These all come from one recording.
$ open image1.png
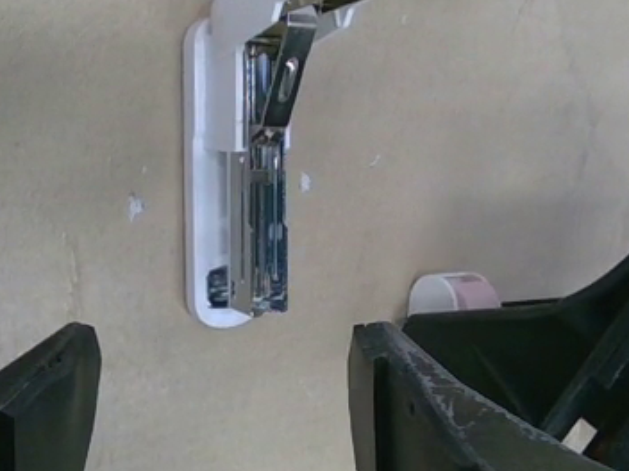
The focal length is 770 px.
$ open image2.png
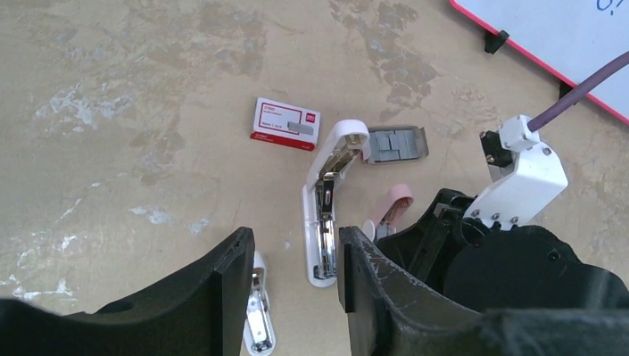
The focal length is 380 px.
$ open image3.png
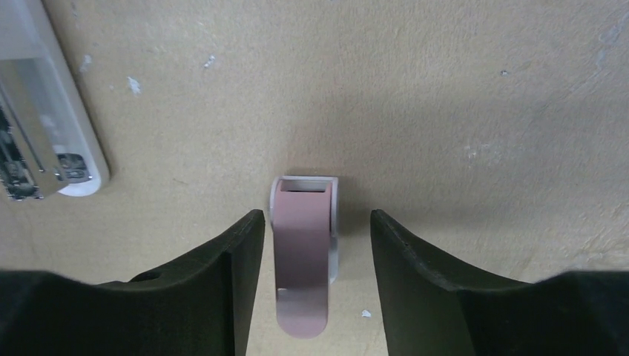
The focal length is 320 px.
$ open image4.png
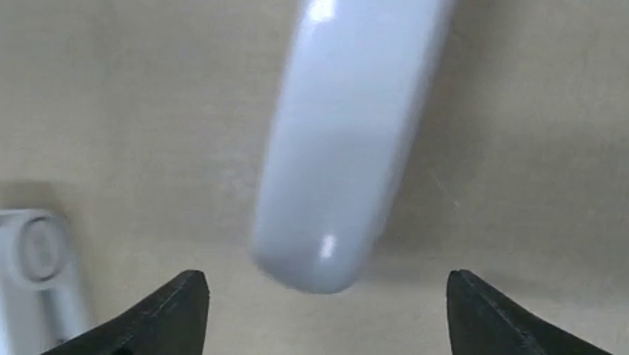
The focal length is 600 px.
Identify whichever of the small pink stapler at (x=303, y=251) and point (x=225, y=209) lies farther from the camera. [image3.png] Point (x=225, y=209) lies farther out.
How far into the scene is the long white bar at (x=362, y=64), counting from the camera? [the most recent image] Roughly 0.123m from the viewpoint.
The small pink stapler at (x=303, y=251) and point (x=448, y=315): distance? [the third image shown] Estimated: 0.074m.
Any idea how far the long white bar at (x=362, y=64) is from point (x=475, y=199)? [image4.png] Close to 0.063m.
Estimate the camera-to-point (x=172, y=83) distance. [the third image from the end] Maybe 0.379m.
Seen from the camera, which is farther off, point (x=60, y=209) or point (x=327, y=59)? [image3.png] The farther one is point (x=60, y=209).
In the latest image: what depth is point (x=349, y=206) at Maybe 0.131m.
